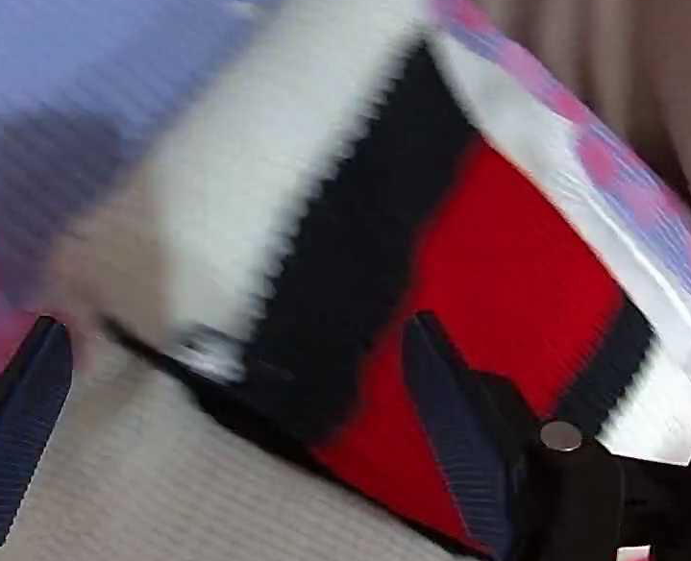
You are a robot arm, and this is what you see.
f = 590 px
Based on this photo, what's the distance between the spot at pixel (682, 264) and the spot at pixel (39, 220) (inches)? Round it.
Approx. 15in
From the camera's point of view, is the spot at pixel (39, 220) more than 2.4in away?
Yes
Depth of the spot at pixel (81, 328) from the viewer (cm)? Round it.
Approx. 15cm
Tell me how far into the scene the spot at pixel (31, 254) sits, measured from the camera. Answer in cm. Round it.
Approx. 14cm
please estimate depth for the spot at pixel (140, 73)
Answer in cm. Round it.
Approx. 16cm
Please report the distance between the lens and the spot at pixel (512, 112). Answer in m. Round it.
Approx. 0.26m
